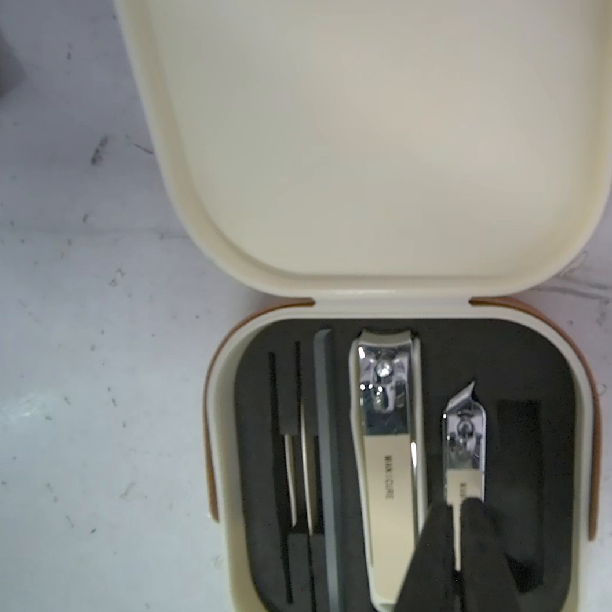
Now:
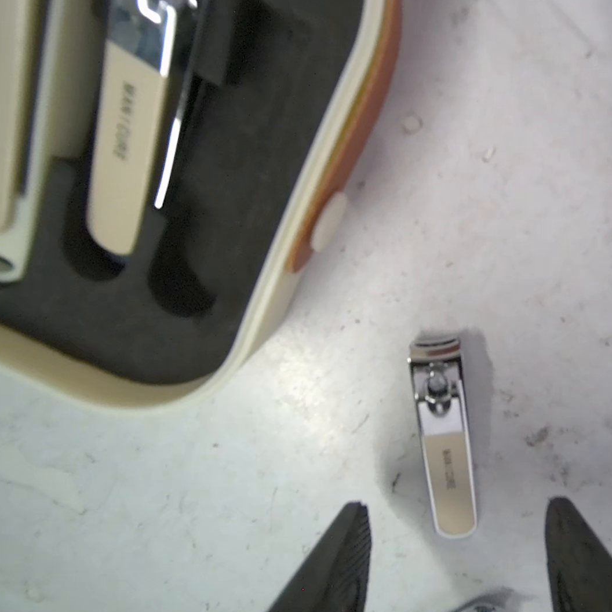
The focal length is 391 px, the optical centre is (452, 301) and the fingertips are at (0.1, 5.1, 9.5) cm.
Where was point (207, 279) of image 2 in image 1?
[523, 560]
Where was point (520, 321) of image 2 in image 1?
out of view
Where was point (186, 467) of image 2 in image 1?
out of view
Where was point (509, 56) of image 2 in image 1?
out of view
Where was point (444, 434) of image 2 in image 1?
out of view
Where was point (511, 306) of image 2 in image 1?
out of view
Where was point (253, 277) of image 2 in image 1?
[561, 547]
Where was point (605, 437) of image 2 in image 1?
out of view
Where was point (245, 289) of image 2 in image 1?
[562, 559]
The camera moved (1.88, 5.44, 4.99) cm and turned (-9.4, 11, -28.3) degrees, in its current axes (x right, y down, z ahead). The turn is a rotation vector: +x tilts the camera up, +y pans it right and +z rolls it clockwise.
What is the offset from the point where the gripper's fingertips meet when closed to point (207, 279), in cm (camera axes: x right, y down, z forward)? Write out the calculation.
Same point in image 1: (523, 560)
Lens distortion: small, but non-square pixels can throw off triangulation
Estimated depth ≈ 7.8 cm
Right of the camera = (x − centre x) × depth ÷ focal length = (207 − 452) × 7.8 ÷ 391 = -4.9 cm
Down from the camera = (y − centre y) × depth ÷ focal length = (279 − 301) × 7.8 ÷ 391 = -0.4 cm
From the fingertips = (right, down, depth) − fingertips = (-4.9, -0.4, 7.8) − (0.1, 5.1, 9.5) = (-5.0, -5.5, -1.7) cm
Would the fingertips close on that exact spot? no
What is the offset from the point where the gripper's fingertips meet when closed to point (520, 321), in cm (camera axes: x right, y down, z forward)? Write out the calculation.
Same point in image 1: out of view, so can't triangulate
Estimated depth ≈ 9.7 cm
Right of the camera = (x − centre x) × depth ÷ focal length = (520 − 452) × 9.7 ÷ 391 = 1.7 cm
Down from the camera = (y − centre y) × depth ÷ focal length = (321 − 301) × 9.7 ÷ 391 = 0.5 cm
From the fingertips = (right, down, depth) − fingertips = (1.7, 0.5, 9.7) − (0.1, 5.1, 9.5) = (1.6, -4.6, 0.2) cm
Would the fingertips close on that exact spot? no
